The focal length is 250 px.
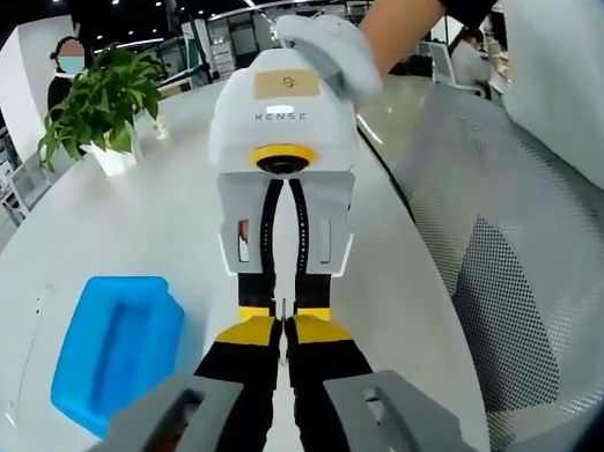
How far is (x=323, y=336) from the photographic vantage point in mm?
89

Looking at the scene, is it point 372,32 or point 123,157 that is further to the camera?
point 123,157

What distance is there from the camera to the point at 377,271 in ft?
0.79

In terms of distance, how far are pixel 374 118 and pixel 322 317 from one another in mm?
2982

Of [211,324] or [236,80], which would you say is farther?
[211,324]

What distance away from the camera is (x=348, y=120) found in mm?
94

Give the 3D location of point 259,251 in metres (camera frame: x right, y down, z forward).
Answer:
(-0.026, 0.016, 0.148)

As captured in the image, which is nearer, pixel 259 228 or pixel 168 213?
pixel 259 228

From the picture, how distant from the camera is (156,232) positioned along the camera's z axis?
1.063 ft

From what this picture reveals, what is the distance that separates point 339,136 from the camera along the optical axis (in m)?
0.09

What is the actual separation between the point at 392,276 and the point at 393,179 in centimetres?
17.5

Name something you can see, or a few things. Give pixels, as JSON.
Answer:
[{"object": "grey mesh chair", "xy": [508, 275]}]

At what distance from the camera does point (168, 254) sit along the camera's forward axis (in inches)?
11.41

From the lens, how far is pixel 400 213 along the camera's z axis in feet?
0.97

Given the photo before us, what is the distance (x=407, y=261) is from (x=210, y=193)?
1.024 feet

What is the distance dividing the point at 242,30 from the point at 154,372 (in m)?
6.55

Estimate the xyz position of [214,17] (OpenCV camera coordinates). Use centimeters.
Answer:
(-201.9, -503.9, 403.9)

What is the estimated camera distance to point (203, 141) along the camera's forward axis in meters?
0.57
